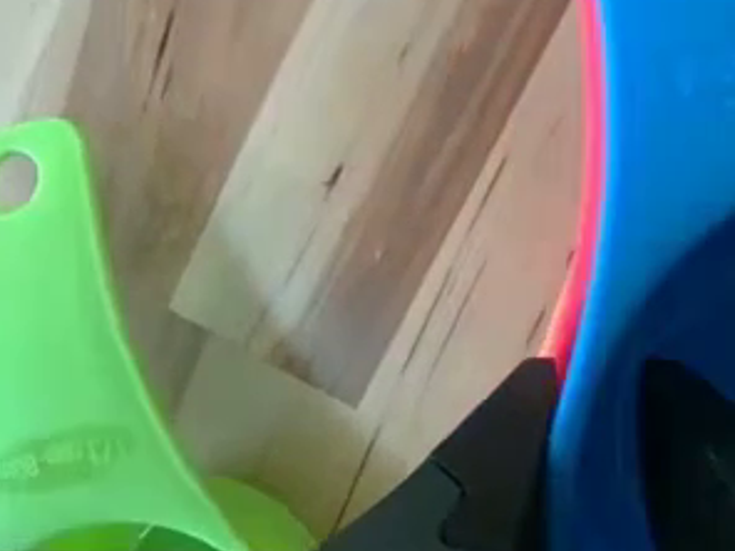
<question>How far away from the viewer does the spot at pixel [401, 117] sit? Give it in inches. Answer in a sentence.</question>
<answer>The distance between the lens and the spot at pixel [401, 117] is 6 inches.</answer>
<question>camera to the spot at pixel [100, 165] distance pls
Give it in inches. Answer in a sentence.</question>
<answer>The camera's distance to the spot at pixel [100, 165] comes out to 7 inches.</answer>
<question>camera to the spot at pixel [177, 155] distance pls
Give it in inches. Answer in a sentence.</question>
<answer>The z-distance from the camera to the spot at pixel [177, 155] is 7 inches.</answer>
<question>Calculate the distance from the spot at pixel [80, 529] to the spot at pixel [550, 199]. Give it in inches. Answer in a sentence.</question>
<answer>The spot at pixel [80, 529] and the spot at pixel [550, 199] are 4 inches apart.</answer>
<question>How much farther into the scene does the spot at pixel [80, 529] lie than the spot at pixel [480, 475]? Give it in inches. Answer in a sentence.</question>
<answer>Compared with the spot at pixel [480, 475], the spot at pixel [80, 529] is farther from the lens by 3 inches.</answer>
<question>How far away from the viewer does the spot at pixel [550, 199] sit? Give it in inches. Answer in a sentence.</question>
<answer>The distance between the lens and the spot at pixel [550, 199] is 6 inches.</answer>
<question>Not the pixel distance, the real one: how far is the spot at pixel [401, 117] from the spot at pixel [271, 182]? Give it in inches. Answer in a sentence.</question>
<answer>The distance separating the spot at pixel [401, 117] and the spot at pixel [271, 182] is roughly 1 inch.</answer>
